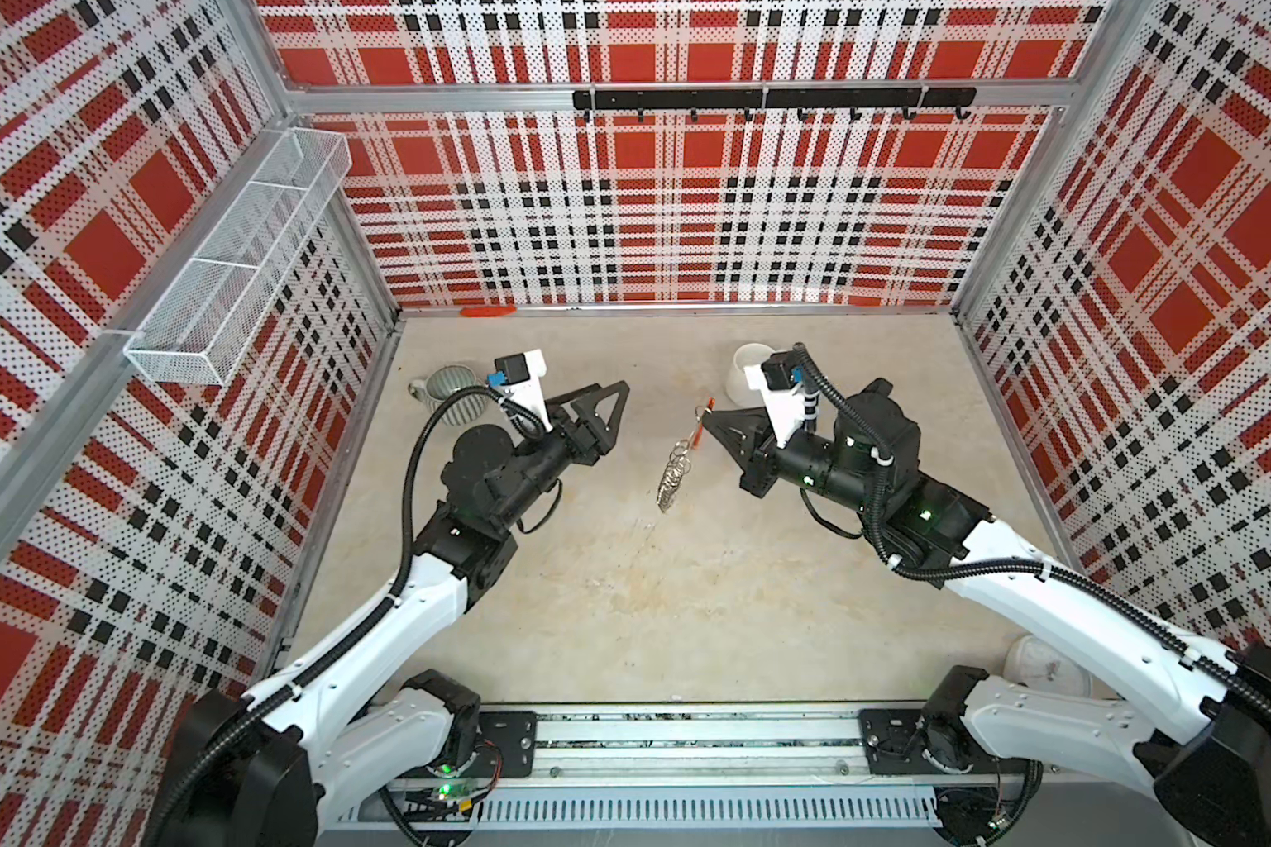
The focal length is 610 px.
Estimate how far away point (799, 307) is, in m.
1.31
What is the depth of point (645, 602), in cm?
86.4
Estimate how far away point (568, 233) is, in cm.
116.6
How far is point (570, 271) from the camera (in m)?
1.25
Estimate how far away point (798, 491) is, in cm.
64.8
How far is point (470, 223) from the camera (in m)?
1.14
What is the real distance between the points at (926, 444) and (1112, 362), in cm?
28.8
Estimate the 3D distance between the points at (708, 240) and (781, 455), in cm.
65.9
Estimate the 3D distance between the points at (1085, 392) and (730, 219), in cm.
64.8
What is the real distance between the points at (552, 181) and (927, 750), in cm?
100.1
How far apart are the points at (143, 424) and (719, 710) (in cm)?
76.8
